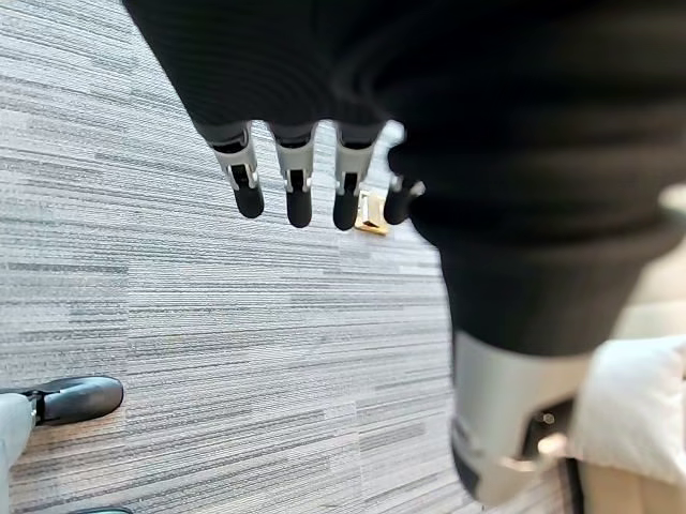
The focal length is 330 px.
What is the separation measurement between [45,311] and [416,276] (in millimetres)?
793

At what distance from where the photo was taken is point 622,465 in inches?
39.01

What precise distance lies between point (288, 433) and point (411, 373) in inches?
14.10

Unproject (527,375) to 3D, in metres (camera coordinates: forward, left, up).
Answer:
(0.064, -0.034, -0.019)

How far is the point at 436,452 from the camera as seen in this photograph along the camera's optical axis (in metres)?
0.900

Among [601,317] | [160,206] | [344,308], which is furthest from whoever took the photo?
[344,308]

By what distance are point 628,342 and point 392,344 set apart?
70.4 cm

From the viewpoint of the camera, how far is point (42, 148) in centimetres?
54.0

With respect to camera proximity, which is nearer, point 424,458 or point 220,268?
point 220,268

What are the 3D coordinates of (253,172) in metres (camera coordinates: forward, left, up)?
(0.152, 0.044, 0.047)

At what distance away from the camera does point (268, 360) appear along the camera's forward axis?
68.5cm

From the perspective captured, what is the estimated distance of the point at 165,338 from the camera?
591 millimetres

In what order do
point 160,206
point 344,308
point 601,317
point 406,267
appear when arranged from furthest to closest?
point 406,267
point 344,308
point 160,206
point 601,317

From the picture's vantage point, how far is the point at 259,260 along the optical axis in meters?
0.707

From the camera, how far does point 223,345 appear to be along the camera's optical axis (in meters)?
0.641

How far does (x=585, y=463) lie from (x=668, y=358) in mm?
492

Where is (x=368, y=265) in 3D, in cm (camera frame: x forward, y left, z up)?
(86.6, -4.7, 3.2)

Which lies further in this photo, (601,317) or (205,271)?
(205,271)

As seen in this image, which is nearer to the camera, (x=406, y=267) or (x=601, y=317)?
(x=601, y=317)

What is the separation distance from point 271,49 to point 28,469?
2.224 ft

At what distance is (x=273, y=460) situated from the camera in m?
0.660

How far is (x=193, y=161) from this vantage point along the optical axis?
0.665m

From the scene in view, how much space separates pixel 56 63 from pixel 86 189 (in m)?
0.227
